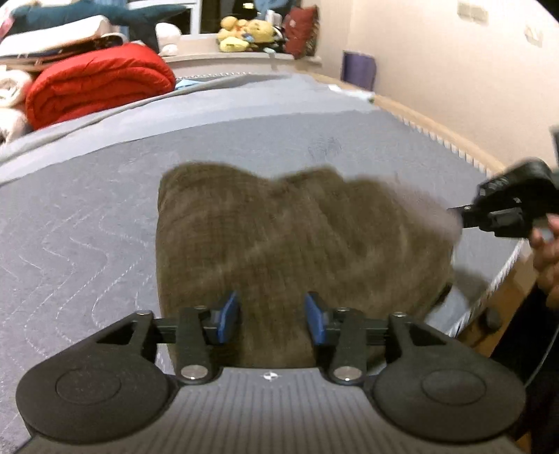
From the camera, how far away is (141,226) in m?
0.295

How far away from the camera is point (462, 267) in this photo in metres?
0.283

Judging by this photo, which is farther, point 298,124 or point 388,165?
point 298,124

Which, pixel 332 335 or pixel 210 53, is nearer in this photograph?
pixel 332 335

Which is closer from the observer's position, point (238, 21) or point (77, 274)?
point (77, 274)

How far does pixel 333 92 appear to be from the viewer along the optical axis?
0.965 metres

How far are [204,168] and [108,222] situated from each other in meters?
0.172

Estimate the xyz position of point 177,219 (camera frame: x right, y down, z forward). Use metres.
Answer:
(-0.077, -0.013, 0.193)

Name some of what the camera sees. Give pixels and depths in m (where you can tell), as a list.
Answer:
- pants (297, 244)
- bed (70, 227): 0.283 m
- red quilt (97, 87): 0.582 m

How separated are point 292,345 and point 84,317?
0.199 m

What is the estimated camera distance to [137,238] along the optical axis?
0.278 meters

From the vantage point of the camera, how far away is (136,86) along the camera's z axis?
0.653m

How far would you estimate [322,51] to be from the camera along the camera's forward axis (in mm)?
1275

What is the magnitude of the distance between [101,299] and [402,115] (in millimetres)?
1045

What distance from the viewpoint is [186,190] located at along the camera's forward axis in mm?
218

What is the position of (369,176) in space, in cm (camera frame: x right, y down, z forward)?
(16.7, -10.5, 43.7)

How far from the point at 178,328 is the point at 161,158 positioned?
434mm

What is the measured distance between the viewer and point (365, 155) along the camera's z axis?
0.512 m
